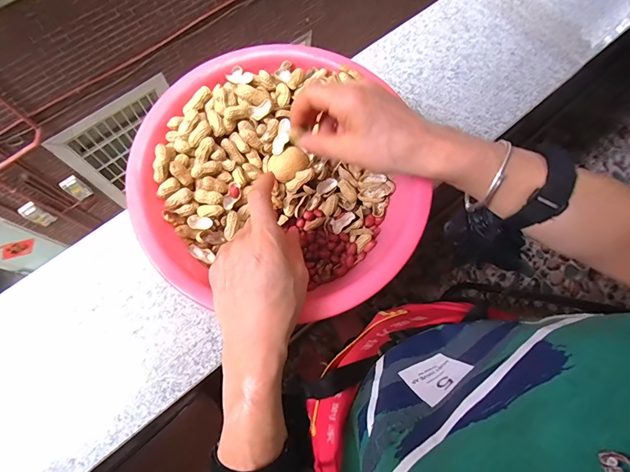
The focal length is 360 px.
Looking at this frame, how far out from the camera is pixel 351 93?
0.268 m

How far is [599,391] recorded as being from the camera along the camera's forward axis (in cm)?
18.2

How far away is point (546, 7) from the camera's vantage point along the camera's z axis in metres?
0.501

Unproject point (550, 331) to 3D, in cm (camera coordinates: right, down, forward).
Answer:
(15.1, 6.1, 23.2)

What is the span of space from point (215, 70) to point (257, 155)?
89mm

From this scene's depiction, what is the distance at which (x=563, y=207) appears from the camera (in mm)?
281

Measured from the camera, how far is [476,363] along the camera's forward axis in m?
0.261

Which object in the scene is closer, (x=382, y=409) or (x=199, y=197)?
(x=382, y=409)

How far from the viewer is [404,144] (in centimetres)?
26.8

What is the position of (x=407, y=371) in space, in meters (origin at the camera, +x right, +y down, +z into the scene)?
(0.079, 0.115, 0.308)

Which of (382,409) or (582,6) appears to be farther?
(582,6)

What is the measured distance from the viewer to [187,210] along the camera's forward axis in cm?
34.3

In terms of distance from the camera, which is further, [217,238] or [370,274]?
[217,238]

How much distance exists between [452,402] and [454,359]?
0.194 feet

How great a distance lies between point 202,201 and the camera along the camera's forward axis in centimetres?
34.3

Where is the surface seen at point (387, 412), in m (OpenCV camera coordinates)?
(0.054, 0.132, 0.271)

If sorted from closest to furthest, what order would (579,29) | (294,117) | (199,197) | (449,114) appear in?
(294,117) → (199,197) → (449,114) → (579,29)

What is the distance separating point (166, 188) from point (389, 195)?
8.38 inches

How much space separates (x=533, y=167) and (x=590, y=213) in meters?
0.056

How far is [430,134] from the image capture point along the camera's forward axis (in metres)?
0.273

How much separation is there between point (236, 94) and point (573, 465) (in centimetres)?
36.7

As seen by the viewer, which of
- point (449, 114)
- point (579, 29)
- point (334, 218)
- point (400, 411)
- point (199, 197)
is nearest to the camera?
point (400, 411)

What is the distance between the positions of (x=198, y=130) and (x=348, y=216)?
0.167 meters
